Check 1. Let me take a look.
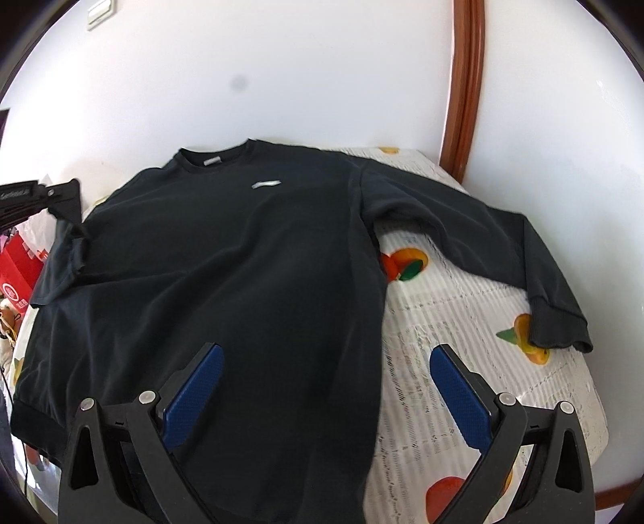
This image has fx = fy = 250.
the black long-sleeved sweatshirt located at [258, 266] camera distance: 24 centimetres.
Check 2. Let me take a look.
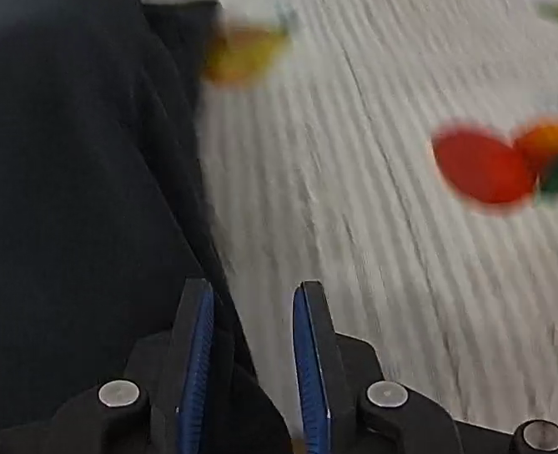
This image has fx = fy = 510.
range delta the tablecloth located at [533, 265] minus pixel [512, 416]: 3 centimetres.
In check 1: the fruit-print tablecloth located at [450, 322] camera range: 21 centimetres.
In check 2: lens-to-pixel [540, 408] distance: 16 centimetres.
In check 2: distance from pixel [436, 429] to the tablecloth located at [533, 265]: 14 centimetres.
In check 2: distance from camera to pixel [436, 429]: 7 centimetres.
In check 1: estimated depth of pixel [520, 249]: 26 centimetres.
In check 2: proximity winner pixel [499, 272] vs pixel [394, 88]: Pixel [499, 272].
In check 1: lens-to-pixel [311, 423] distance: 15 centimetres.
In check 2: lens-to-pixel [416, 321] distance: 18 centimetres.
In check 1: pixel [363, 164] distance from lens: 39 centimetres.
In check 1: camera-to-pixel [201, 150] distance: 45 centimetres.
